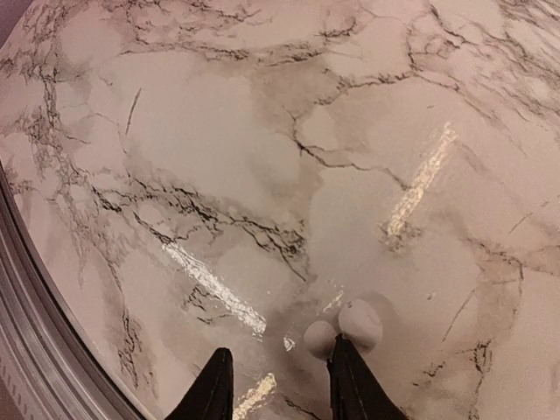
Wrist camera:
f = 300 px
**Would you say the small white earbud at 359,322 is left or right of the gripper?**
right

**How far ahead of the fingertips is the small white earbud at 359,322, measured along the gripper's pointing direction, in centimetres?**
about 1.3cm

